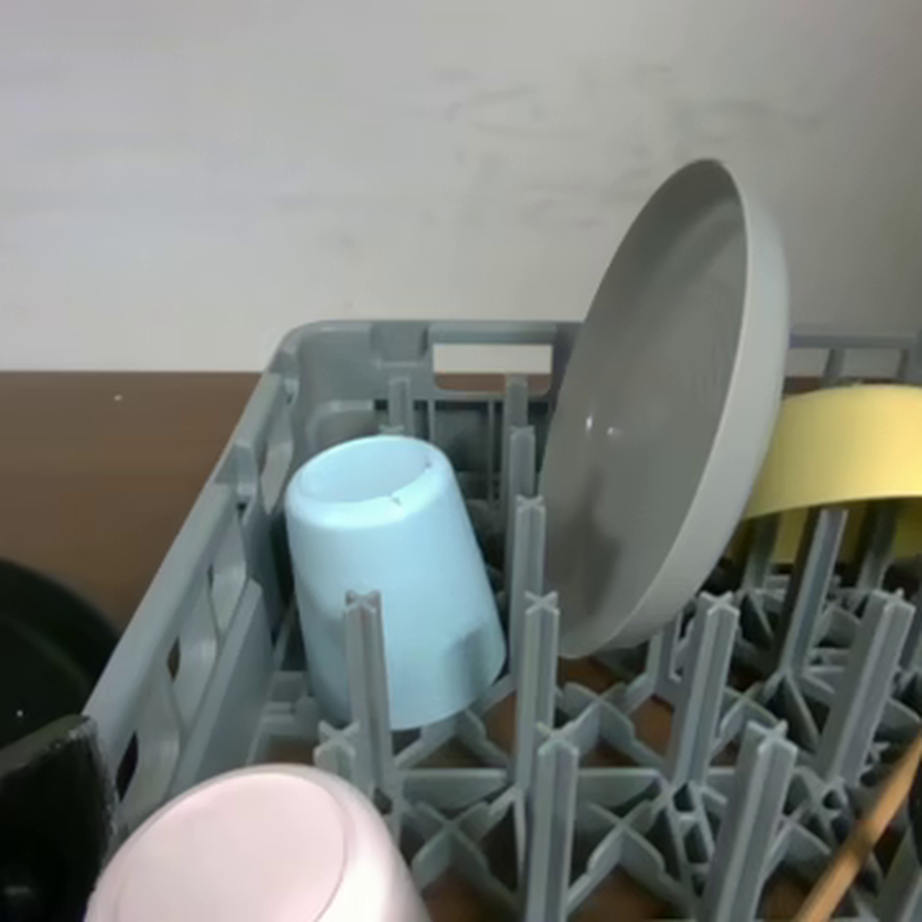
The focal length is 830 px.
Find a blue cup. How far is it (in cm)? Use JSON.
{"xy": [380, 526], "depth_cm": 26.3}
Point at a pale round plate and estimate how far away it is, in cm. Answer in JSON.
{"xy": [669, 393], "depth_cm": 34.3}
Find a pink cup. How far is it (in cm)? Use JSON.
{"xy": [265, 849], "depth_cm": 15.8}
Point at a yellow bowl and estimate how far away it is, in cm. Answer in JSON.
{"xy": [874, 444], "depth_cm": 29.0}
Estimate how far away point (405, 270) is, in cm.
59.1
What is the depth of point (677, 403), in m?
0.337
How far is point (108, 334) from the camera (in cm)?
60.6
